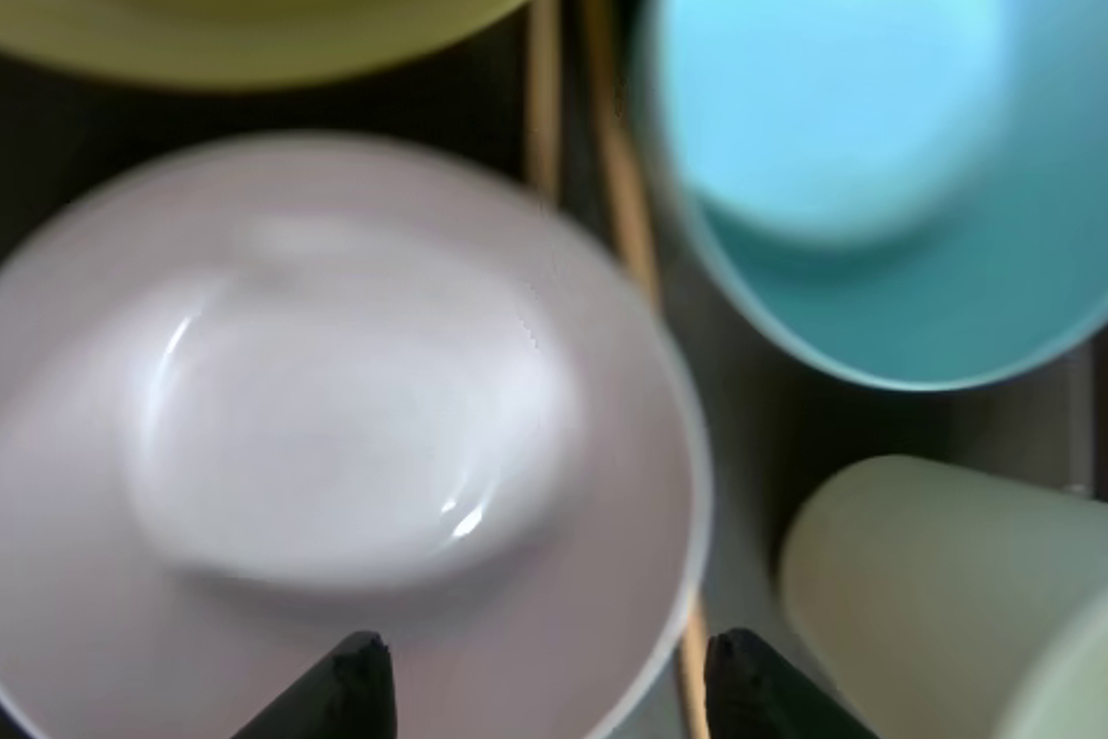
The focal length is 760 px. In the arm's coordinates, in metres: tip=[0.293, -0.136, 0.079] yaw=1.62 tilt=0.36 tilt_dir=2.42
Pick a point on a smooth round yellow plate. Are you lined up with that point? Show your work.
Smooth round yellow plate: pixel (171, 33)
Spot straight below the gripper: (445, 472)
Error right in the picture ≈ -0.050 m
Error up in the picture ≈ 0.089 m
Picture right, in the arm's axes = (cos(yaw), sin(yaw)) = (cos(1.62), sin(1.62)) = (-0.049, 0.999)
Picture up, in the arm's axes = (-sin(yaw), cos(yaw)) = (-0.999, -0.049)
Move = error right × picture right + error up × picture up = -0.050 × (-0.049, 0.999) + 0.089 × (-0.999, -0.049) = (-0.086, -0.054) m
Target = tip + move = (0.293, -0.136) + (-0.086, -0.054) = (0.207, -0.190) m
Length of the move = √((-0.086)² + (-0.054)²) = 0.102 m
Lined up (within 0.02 m)? 0.102 ≥ 0.02, so no
